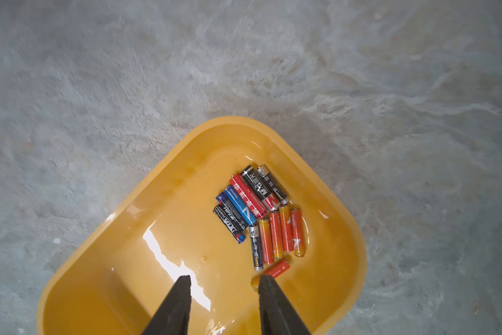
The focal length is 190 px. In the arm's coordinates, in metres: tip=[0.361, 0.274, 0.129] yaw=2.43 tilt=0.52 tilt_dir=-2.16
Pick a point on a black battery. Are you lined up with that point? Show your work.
Black battery: at (254, 227)
Where the gripper would land: (232, 231)
Offset right in the picture ≈ 0.022 m
Offset up in the picture ≈ 0.005 m
Picture right, in the arm's axes = (cos(yaw), sin(yaw)) = (cos(2.43), sin(2.43)) = (-0.757, 0.653)
Picture up, in the arm's axes = (-sin(yaw), cos(yaw)) = (-0.653, -0.757)
Move = offset right × picture right + offset up × picture up = 0.022 × (-0.757, 0.653) + 0.005 × (-0.653, -0.757) = (-0.020, 0.011) m
Target = tip + move = (0.361, 0.274) + (-0.020, 0.011) = (0.341, 0.285) m
Distance to move = √((-0.020)² + 0.011²) = 0.023 m
Lined up (within 0.02 m)? 0.023 ≥ 0.02, so no
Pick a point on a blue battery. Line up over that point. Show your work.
Blue battery: at (235, 199)
Where the gripper would land: (232, 231)
Offset right in the picture ≈ 0.003 m
Offset up in the picture ≈ 0.032 m
Picture right, in the arm's axes = (cos(yaw), sin(yaw)) = (cos(2.43), sin(2.43)) = (-0.757, 0.653)
Picture up, in the arm's axes = (-sin(yaw), cos(yaw)) = (-0.653, -0.757)
Move = offset right × picture right + offset up × picture up = 0.003 × (-0.757, 0.653) + 0.032 × (-0.653, -0.757) = (-0.023, -0.022) m
Target = tip + move = (0.361, 0.274) + (-0.023, -0.022) = (0.338, 0.252) m
Distance to move = √((-0.023)² + (-0.022)²) = 0.032 m
Already lined up (within 0.02 m)? 0.032 ≥ 0.02, so no
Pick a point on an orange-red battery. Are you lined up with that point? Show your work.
Orange-red battery: at (298, 239)
Where the gripper would land: (232, 231)
Offset right in the picture ≈ 0.066 m
Offset up in the picture ≈ -0.006 m
Picture right, in the arm's axes = (cos(yaw), sin(yaw)) = (cos(2.43), sin(2.43)) = (-0.757, 0.653)
Picture up, in the arm's axes = (-sin(yaw), cos(yaw)) = (-0.653, -0.757)
Move = offset right × picture right + offset up × picture up = 0.066 × (-0.757, 0.653) + (-0.006) × (-0.653, -0.757) = (-0.046, 0.048) m
Target = tip + move = (0.361, 0.274) + (-0.046, 0.048) = (0.315, 0.322) m
Distance to move = √((-0.046)² + 0.048²) = 0.066 m
Lined up (within 0.02 m)? 0.066 ≥ 0.02, so no
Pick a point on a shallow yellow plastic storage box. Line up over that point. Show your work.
Shallow yellow plastic storage box: at (163, 238)
Where the gripper would land: (232, 231)
Offset right in the picture ≈ -0.077 m
Offset up in the picture ≈ -0.011 m
Picture right, in the arm's axes = (cos(yaw), sin(yaw)) = (cos(2.43), sin(2.43)) = (-0.757, 0.653)
Picture up, in the arm's axes = (-sin(yaw), cos(yaw)) = (-0.653, -0.757)
Move = offset right × picture right + offset up × picture up = -0.077 × (-0.757, 0.653) + (-0.011) × (-0.653, -0.757) = (0.065, -0.042) m
Target = tip + move = (0.361, 0.274) + (0.065, -0.042) = (0.426, 0.232) m
Distance to move = √(0.065² + (-0.042)²) = 0.077 m
Already lined up (within 0.02 m)? 0.077 ≥ 0.02, so no
